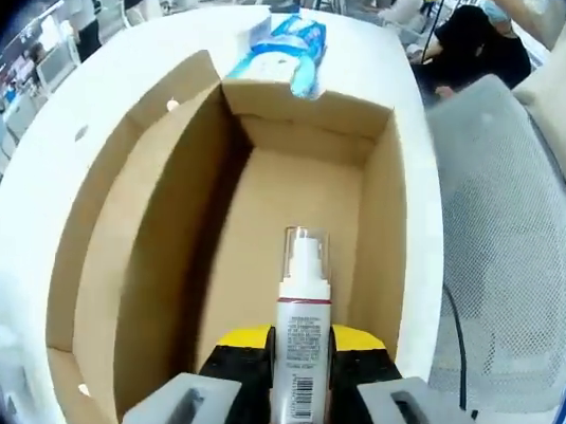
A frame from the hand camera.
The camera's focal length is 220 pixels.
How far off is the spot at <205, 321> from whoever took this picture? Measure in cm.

about 17.1 cm

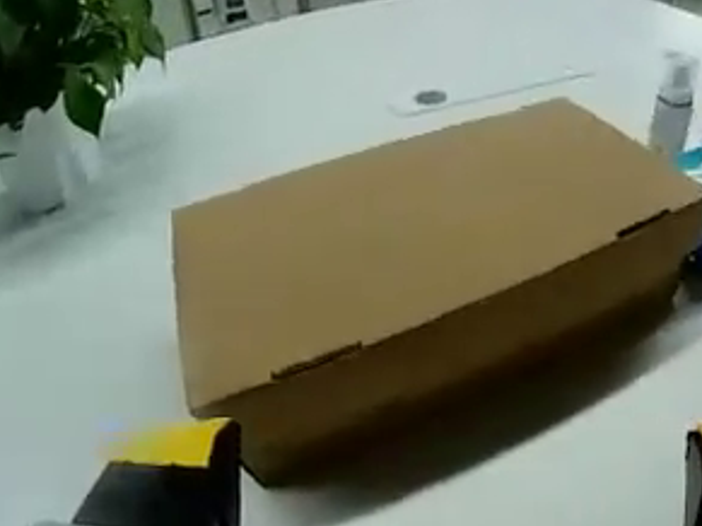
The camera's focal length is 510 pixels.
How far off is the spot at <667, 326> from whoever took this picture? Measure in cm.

about 28.5 cm

